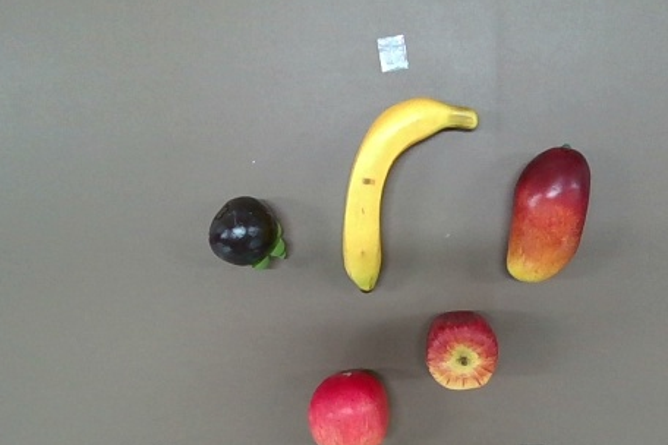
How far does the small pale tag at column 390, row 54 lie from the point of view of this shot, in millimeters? 508 mm.
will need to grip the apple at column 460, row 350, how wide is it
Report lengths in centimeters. 6.4 cm.
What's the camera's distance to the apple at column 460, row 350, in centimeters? 49.5 cm.
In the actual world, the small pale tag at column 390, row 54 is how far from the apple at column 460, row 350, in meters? 0.270 m.
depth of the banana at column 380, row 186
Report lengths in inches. 19.7 in.
